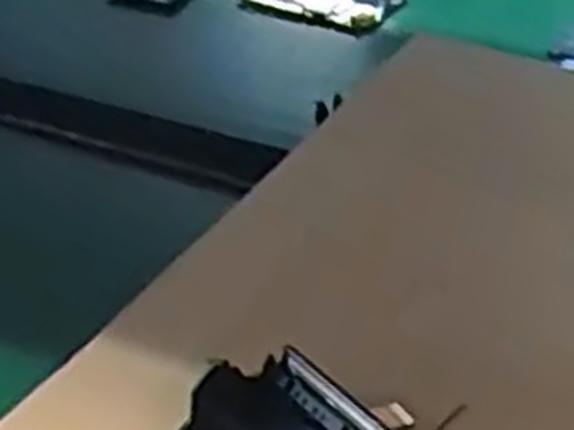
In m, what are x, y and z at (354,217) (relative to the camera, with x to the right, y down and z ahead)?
(0.033, 0.001, 0.522)

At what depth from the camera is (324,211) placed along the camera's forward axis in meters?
0.524

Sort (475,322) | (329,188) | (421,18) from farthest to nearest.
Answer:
(421,18)
(329,188)
(475,322)

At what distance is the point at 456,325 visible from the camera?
0.457 meters

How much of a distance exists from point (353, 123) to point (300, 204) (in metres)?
0.077

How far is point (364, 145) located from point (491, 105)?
3.37 inches

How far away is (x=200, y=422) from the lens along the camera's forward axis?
0.390 m

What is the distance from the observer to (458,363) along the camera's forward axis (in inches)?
17.17

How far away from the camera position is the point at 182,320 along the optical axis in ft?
1.500

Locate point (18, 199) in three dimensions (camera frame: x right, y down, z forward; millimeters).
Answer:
(-206, -11, 870)

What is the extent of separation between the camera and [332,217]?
1.710 feet

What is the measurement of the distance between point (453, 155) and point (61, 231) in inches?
15.41

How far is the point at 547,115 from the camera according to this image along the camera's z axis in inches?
23.52

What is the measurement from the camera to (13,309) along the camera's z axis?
100.0cm

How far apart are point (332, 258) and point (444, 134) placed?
119mm

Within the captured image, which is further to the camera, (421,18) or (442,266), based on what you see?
(421,18)

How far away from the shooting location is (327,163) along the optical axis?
1.819ft

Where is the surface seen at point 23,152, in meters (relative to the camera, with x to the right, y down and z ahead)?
(-0.181, -0.043, 0.780)

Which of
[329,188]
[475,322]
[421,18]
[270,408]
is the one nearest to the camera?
[270,408]

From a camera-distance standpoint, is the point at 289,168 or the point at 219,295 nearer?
the point at 219,295

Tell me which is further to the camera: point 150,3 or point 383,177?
point 150,3

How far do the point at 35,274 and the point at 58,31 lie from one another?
0.320m

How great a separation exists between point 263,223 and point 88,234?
37.8 centimetres
